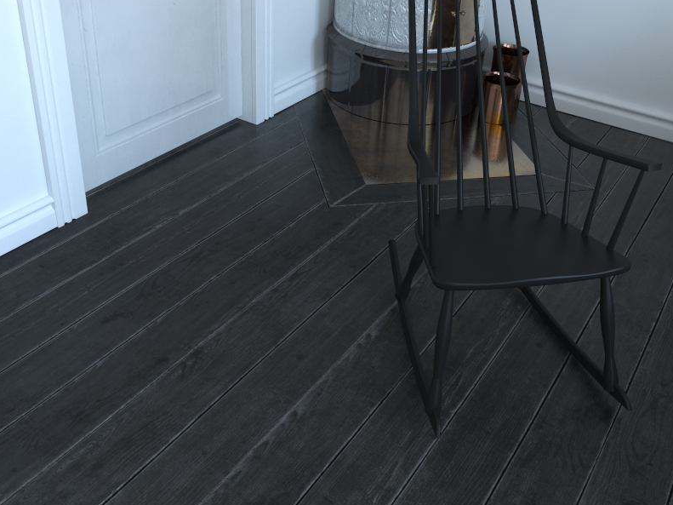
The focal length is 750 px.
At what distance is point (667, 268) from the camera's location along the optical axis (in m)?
2.52

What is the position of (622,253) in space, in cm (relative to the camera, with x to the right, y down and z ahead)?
(99, 0, 258)

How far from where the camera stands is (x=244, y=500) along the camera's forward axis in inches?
67.8

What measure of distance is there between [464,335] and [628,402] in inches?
18.8

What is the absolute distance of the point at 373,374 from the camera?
2.05 meters

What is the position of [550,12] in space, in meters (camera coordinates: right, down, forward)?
(1.00, -1.12, 3.38)

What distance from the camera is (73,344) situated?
2.10 m

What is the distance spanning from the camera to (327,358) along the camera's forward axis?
6.88 ft

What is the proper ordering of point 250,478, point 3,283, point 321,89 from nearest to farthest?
point 250,478 < point 3,283 < point 321,89

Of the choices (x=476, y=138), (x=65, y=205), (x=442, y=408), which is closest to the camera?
(x=442, y=408)

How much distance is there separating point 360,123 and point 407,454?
184 cm

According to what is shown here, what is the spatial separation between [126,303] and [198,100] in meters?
1.10

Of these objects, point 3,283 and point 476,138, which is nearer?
point 3,283

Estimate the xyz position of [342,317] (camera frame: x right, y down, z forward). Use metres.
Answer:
(0.02, 0.19, 2.24)

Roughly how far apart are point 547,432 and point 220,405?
0.82 metres

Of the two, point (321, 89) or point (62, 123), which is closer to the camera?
point (62, 123)

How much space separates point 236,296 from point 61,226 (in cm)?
71

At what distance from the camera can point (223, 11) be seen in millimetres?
2951

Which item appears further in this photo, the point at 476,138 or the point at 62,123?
the point at 476,138

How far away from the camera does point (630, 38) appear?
3.24m

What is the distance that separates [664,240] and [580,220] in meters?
0.30

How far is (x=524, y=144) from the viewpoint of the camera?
3.25 metres

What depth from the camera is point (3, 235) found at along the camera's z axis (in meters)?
2.39
